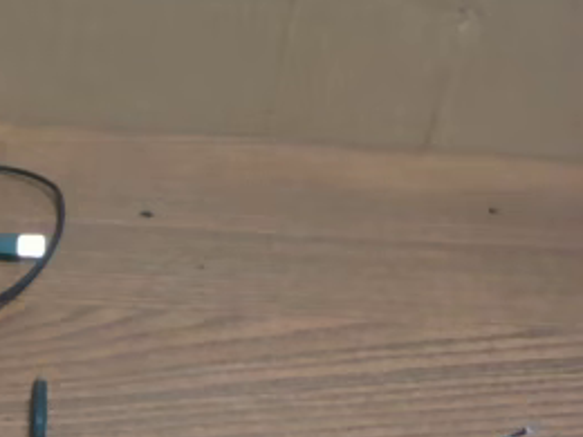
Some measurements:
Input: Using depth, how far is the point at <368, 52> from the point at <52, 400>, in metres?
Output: 0.418 m.
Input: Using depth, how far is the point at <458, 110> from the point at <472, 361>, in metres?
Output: 0.311 m.
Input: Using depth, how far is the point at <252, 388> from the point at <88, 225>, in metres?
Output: 0.170 m.
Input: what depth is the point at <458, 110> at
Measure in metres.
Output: 0.678 m.
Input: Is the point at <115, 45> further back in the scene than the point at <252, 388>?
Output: Yes.
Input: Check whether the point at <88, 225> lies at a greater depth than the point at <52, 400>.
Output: Yes.
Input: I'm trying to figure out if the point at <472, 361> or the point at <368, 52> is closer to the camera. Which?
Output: The point at <472, 361>.
